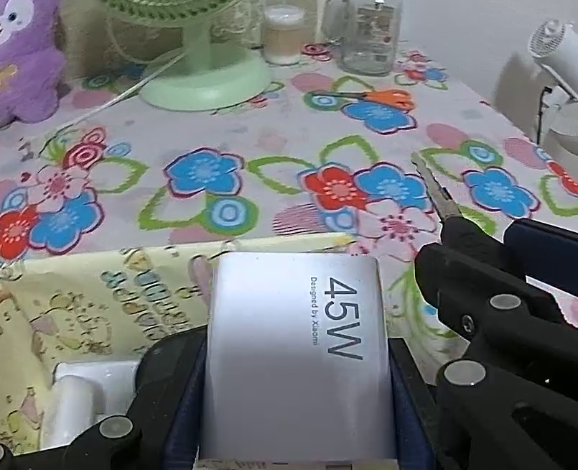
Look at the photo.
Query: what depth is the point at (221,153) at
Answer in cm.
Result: 43 cm
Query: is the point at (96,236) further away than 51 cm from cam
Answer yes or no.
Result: no
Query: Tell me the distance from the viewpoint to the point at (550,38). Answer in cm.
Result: 64 cm
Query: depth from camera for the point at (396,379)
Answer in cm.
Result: 10 cm
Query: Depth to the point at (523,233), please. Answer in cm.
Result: 13 cm
